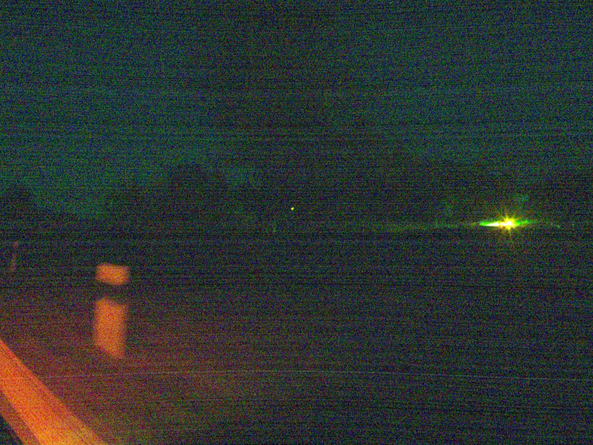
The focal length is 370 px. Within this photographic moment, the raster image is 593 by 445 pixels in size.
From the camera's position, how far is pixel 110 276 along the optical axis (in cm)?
1298

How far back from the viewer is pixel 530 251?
27.7 meters

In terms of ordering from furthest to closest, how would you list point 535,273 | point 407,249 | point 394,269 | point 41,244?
point 407,249
point 41,244
point 394,269
point 535,273

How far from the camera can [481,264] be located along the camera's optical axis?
1935 centimetres

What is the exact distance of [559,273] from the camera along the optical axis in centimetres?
1499

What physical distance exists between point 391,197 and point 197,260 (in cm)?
727

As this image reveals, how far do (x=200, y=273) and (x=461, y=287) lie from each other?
8.31 metres

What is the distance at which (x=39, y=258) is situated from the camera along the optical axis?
18.4 meters

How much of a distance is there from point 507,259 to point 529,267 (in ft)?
17.9

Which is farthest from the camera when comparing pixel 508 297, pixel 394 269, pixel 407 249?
pixel 407 249

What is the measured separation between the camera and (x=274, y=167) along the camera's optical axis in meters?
12.5

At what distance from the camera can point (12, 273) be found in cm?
1189

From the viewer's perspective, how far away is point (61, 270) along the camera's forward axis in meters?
13.8

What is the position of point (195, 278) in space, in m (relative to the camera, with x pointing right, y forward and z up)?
(-3.40, 12.22, -1.82)

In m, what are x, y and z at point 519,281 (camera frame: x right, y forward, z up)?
(7.59, 13.16, -1.96)

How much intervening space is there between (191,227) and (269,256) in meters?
3.24

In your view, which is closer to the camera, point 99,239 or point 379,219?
point 379,219

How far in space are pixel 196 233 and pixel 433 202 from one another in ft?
215

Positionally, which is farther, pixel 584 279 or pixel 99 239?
pixel 99 239

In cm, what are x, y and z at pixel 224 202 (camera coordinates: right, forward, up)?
(-277, 1398, 75)

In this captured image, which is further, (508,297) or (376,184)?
(376,184)

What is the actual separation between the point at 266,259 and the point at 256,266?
0.62m

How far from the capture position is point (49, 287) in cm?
931
